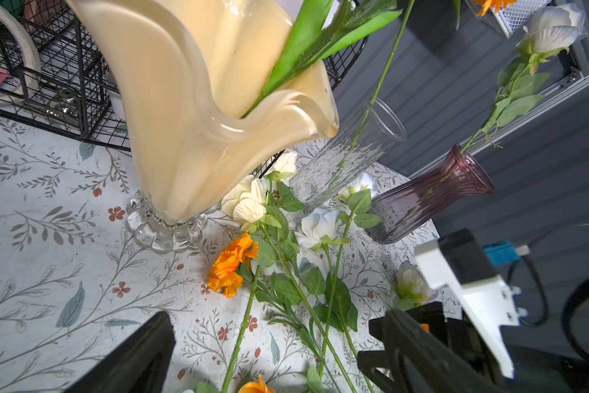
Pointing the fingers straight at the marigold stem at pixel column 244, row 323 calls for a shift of 34 mm left and 134 mm down.
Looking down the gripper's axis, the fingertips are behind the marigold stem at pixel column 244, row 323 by 92 mm.
